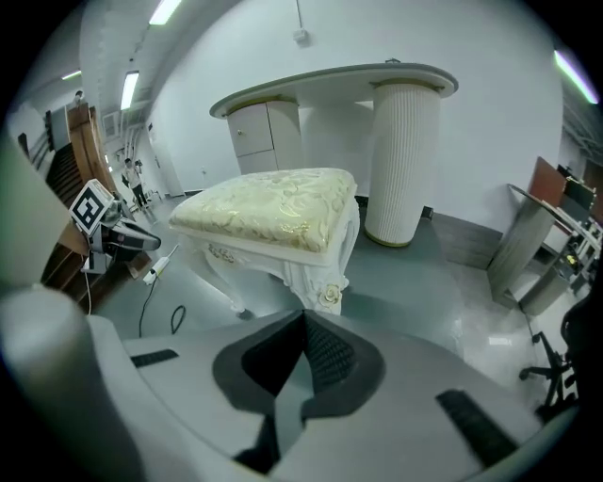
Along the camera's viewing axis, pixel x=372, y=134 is 0.75 m out.
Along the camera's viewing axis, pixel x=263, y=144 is 0.61 m out.
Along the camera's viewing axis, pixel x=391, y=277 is 0.56 m out.
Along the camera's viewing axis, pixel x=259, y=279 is 0.64 m out.
